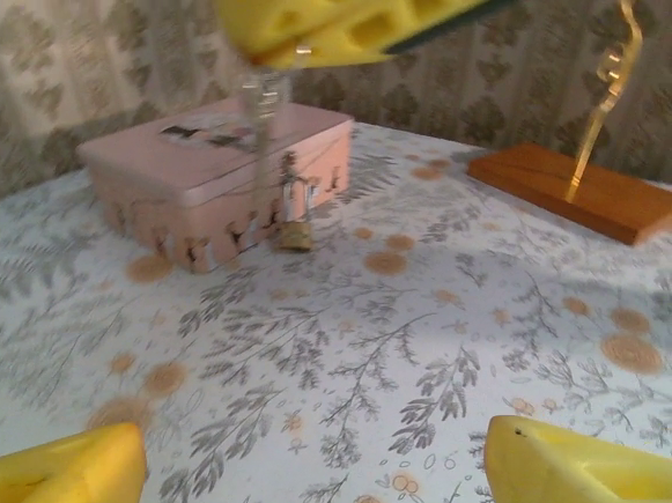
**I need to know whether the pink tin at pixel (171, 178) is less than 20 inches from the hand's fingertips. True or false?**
true

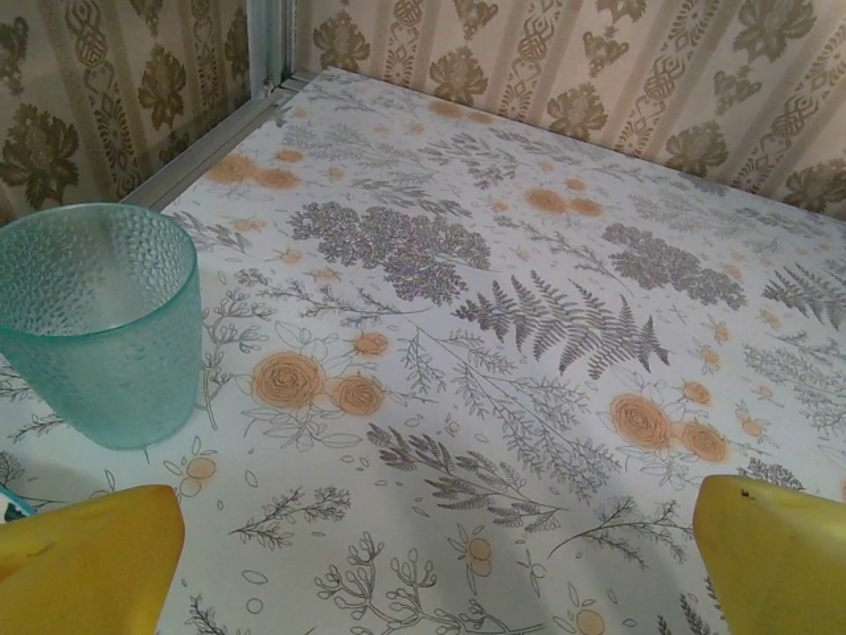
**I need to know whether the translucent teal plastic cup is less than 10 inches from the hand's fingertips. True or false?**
true

